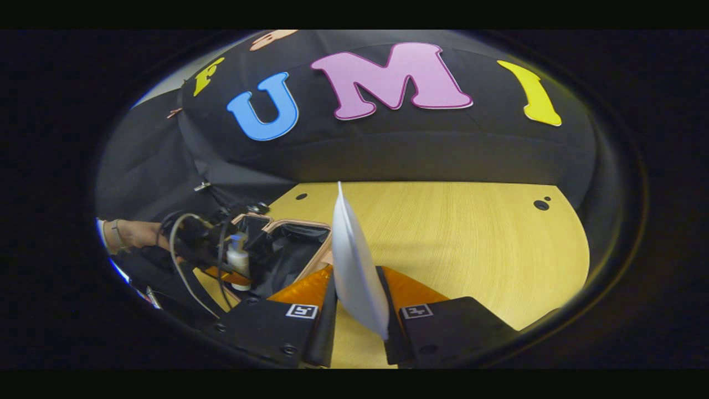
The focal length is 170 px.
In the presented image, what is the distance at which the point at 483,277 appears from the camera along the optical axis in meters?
0.22

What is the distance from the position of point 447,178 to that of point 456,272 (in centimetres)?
35.7

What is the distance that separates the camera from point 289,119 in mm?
441

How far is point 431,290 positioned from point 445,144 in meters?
0.45

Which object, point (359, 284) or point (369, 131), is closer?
point (359, 284)

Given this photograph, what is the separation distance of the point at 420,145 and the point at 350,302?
46.7 cm

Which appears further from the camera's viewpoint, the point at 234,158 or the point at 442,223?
the point at 234,158

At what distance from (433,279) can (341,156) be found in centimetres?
49.9

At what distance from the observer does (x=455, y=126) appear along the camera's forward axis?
312 millimetres

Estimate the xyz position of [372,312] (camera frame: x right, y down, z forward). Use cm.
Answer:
(1.0, 6.4, 7.8)

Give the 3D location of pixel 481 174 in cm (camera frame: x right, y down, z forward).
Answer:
(40.1, -13.9, 39.7)

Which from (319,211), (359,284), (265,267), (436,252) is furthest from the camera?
(319,211)

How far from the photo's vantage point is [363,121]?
15.78 inches

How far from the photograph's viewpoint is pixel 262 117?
0.44 m

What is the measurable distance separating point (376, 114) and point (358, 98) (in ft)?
0.24

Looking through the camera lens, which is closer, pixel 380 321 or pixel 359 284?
pixel 380 321

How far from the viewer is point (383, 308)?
0.08 m

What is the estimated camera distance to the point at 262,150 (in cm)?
59.2

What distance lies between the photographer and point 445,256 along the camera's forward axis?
29.2 cm

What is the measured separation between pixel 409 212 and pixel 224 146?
96.1 centimetres

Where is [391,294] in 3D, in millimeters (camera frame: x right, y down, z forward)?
(24, 60, 94)

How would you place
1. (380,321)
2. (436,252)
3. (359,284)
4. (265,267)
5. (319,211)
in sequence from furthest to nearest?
(319,211), (265,267), (436,252), (359,284), (380,321)

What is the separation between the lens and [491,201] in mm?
361
